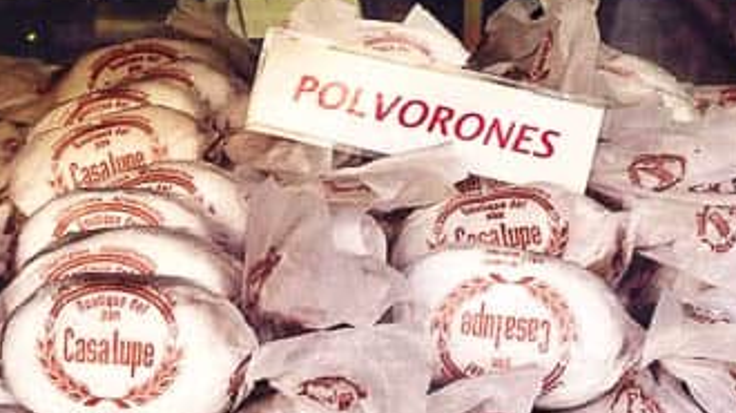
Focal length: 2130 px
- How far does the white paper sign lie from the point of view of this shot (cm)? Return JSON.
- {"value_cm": 53.8}
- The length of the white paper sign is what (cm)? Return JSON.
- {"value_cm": 8.6}
